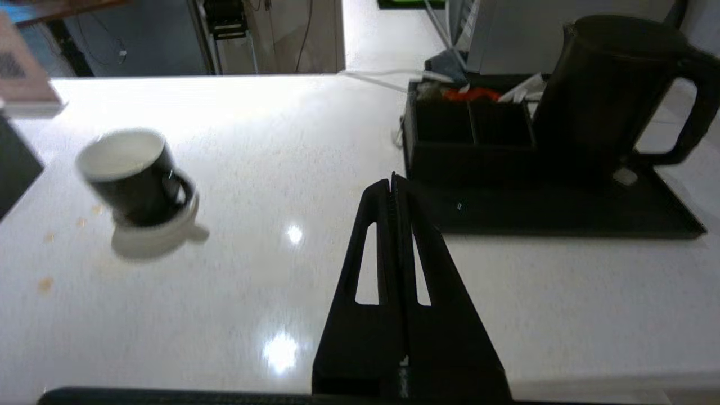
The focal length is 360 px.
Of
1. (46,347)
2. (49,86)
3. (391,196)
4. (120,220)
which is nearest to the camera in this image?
(391,196)

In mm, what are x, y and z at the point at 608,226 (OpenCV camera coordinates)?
(298, 27, 436)

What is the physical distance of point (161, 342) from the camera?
0.333 m

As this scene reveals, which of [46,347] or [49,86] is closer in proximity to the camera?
[46,347]

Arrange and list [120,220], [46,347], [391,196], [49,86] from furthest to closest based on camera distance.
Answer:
1. [49,86]
2. [120,220]
3. [46,347]
4. [391,196]

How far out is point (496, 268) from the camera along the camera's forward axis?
0.398 metres

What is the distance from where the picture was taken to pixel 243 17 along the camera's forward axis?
140.0 cm

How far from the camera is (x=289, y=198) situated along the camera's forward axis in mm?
458

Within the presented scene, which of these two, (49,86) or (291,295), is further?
(49,86)

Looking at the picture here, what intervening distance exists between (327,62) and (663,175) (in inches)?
63.22

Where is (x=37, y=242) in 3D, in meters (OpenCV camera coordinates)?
(-0.378, 0.043, 0.420)

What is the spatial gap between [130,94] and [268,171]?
0.359 m

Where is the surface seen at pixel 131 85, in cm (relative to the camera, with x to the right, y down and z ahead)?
(-42.7, -22.1, 67.0)

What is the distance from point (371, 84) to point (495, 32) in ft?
0.746

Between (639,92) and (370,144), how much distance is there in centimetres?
32.5

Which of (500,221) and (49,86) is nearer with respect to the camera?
(500,221)

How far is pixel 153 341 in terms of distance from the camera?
33.3 centimetres

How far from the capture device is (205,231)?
42.4 centimetres

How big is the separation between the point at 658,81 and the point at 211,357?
0.531 meters

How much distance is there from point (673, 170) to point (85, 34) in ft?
6.235

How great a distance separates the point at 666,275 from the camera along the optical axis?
0.398m

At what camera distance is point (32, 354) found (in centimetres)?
32.7

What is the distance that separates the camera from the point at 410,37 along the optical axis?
0.792 m
